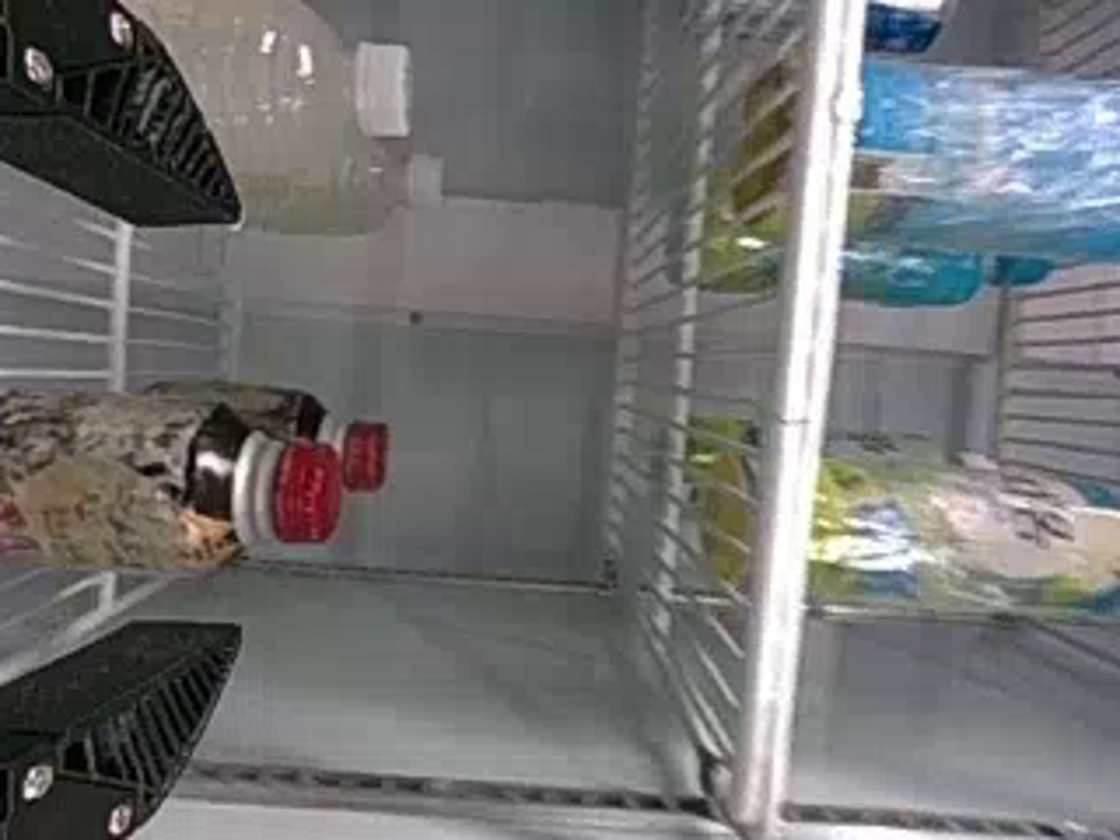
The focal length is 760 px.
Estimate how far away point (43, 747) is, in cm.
11.9
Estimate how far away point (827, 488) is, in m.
0.278
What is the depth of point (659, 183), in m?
0.489
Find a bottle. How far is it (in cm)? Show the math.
Location: (99, 481)
Endpoints: (140, 564), (146, 396)
Size in pixels = √((146 - 140)² + (564 - 396)²) = 168 px
Physical size ≈ 6.0 cm
Distance from the camera = focal length × physical size / size in pixels = 760 × 6.0 / 168 = 27.1 cm
